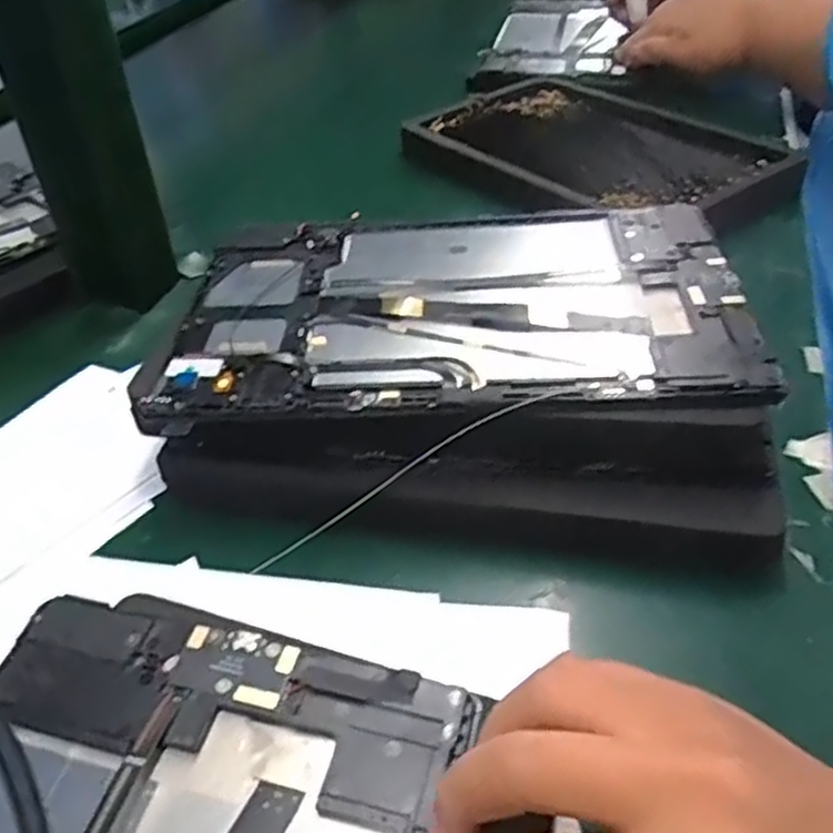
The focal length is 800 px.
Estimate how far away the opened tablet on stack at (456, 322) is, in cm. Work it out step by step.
Edge pixels: (129, 392), (775, 359)
Real size ≈ 28.6 cm
Size in pixels = √((775 − 129)² + (392 − 359)²) = 647 px
Distance from the camera = focal length × real size / size in pixels = 800 × 28.6 / 647 = 35.4 cm
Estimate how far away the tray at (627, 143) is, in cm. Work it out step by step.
Edge pixels: (426, 115), (763, 215)
Real size ≈ 24.3 cm
Size in pixels = √((763 − 426)² + (215 − 115)²) = 352 px
Distance from the camera = focal length × real size / size in pixels = 800 × 24.3 / 352 = 55.2 cm
